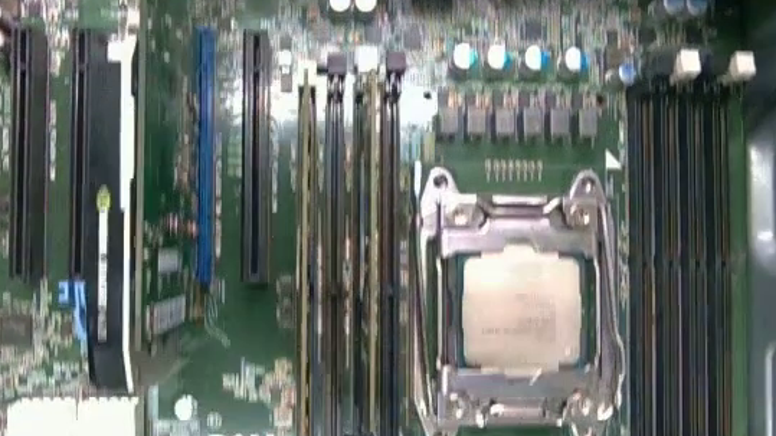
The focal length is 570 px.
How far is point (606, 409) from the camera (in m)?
0.207
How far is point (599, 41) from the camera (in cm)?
21.5
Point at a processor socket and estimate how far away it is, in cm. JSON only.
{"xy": [513, 311], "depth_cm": 20.4}
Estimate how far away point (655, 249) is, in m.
0.213
